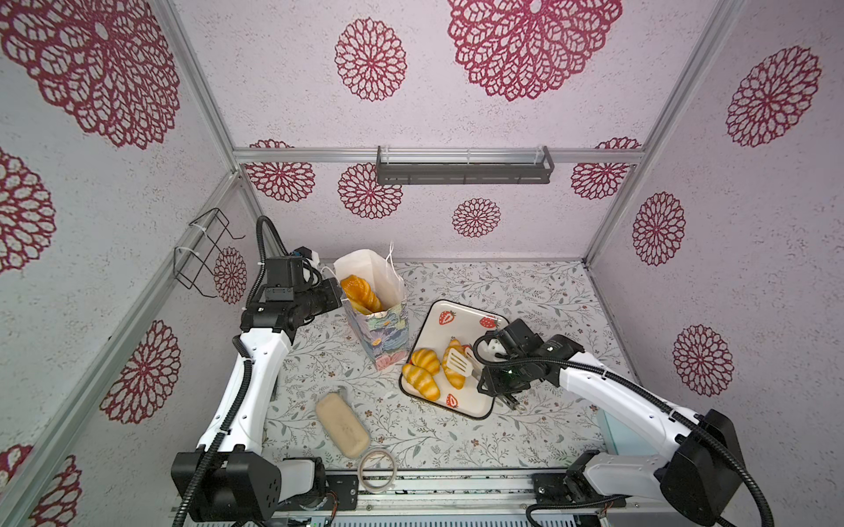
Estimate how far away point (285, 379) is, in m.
0.94
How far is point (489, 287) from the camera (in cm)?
116.4
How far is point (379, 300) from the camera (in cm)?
101.0
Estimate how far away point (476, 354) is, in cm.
68.5
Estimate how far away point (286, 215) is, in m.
1.12
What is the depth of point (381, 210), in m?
1.12
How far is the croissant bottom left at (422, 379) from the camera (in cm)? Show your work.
Physical size ~ 12.5 cm
Edge pixels: (403, 365), (440, 393)
Apparent size = sqrt((440 - 403)**2 + (393 - 365)**2) = 46 px
Focal length ~ 330 px
Depth = focal length * physical size / apparent size = 330 * 12.5 / 46 = 89.7 cm
